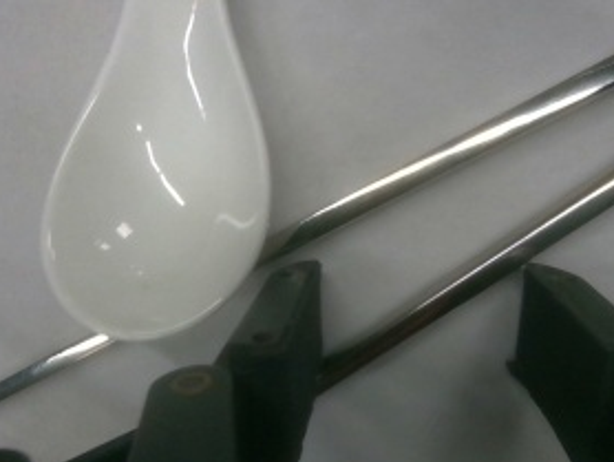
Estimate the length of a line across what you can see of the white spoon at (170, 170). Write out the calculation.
Actual size: about 4.8 cm
Opposite edges: (56, 170), (268, 170)
Size in pixels = 268 - 56 = 212 px
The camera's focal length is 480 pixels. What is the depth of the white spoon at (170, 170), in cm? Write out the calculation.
Depth = focal length * actual size / size in pixels = 480 * 4.8 / 212 = 10.9 cm
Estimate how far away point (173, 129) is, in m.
0.11
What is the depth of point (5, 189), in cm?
10.8
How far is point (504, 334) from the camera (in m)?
0.11
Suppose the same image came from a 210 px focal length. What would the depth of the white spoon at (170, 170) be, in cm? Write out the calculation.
Depth = focal length * actual size / size in pixels = 210 * 4.8 / 212 = 4.8 cm
